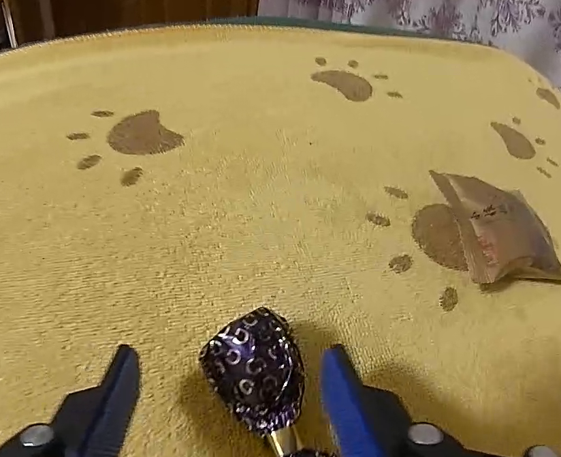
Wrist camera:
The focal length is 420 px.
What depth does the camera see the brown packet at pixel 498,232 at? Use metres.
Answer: 0.180
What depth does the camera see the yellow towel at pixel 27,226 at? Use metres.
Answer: 0.165
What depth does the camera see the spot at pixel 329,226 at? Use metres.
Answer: 0.190
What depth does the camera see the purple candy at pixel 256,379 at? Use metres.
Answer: 0.116
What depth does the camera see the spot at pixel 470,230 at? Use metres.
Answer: 0.182
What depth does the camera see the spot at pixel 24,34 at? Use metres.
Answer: 1.137
